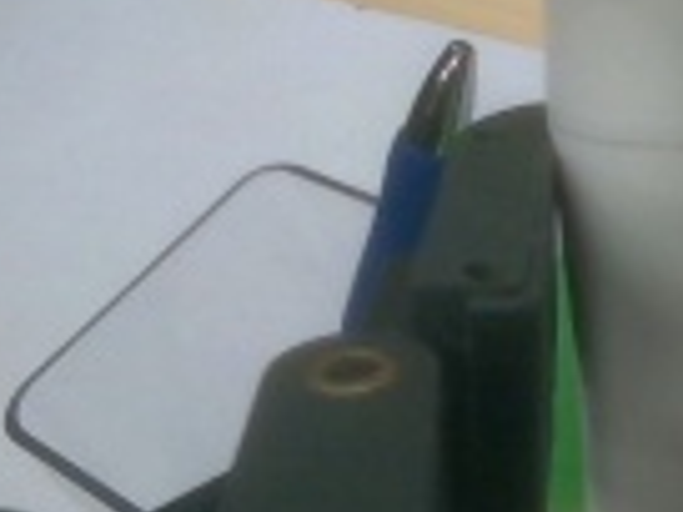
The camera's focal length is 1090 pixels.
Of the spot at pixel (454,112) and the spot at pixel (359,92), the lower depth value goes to the spot at pixel (454,112).
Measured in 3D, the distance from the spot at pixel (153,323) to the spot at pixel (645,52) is 5.1 inches.
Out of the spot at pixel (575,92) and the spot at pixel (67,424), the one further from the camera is the spot at pixel (67,424).
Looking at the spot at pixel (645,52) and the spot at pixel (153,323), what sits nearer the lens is the spot at pixel (645,52).
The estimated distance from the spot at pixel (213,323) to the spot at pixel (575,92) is 4.9 inches.
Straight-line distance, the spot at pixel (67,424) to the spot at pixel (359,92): 8.4 inches.
